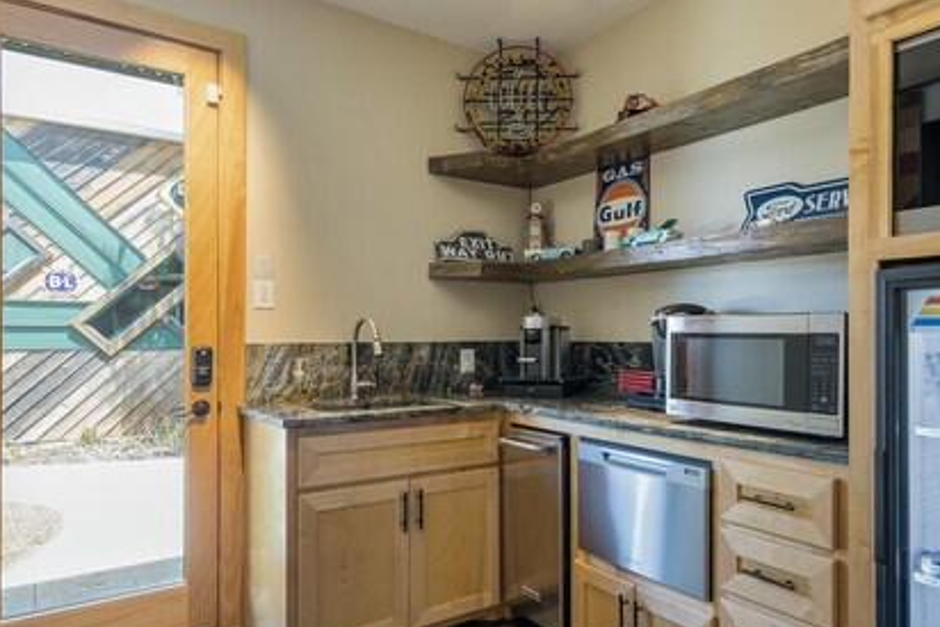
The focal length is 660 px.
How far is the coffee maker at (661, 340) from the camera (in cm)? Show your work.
Endpoints: (703, 306), (655, 395)
Real span ≈ 39.4 cm
Span in the image = √((703 − 655)² + (395 − 306)²) = 101 px
Distance from the camera = focal length × real span / span in the image = 660 × 39.4 / 101 = 257.5 cm
